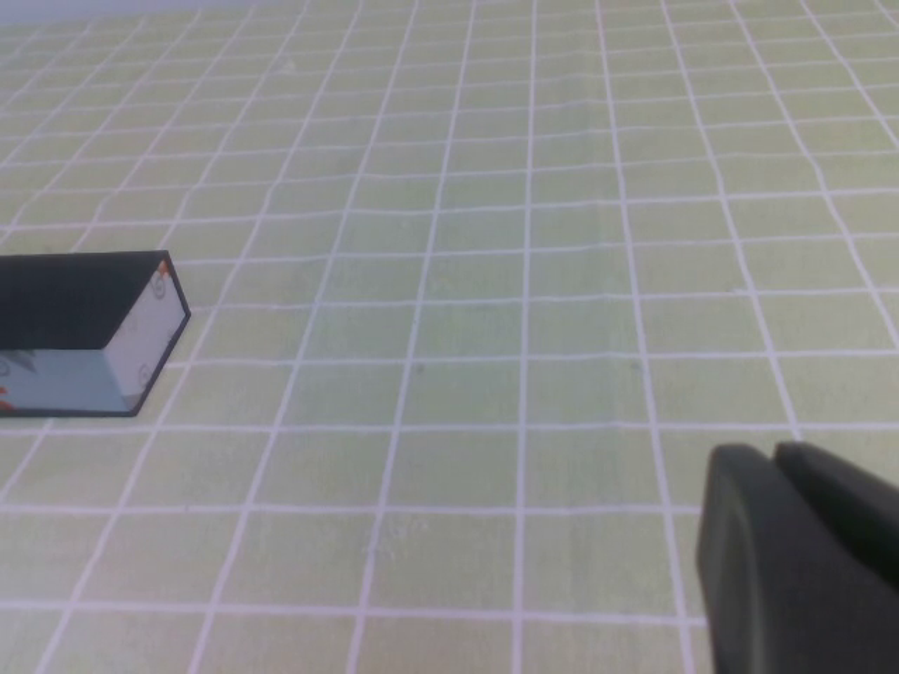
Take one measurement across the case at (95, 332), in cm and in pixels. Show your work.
Real size ~ 7.5 cm
Endpoints: (95, 253), (95, 416)
Size in the image = 416 - 253 = 163 px
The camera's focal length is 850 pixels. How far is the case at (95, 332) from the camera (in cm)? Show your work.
Depth = focal length * real size / size in the image = 850 * 7.5 / 163 = 39.1 cm
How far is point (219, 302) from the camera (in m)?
0.42
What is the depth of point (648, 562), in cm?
27.9
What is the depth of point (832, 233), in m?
0.41
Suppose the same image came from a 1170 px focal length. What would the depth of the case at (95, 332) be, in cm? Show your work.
Depth = focal length * real size / size in the image = 1170 * 7.5 / 163 = 53.8 cm
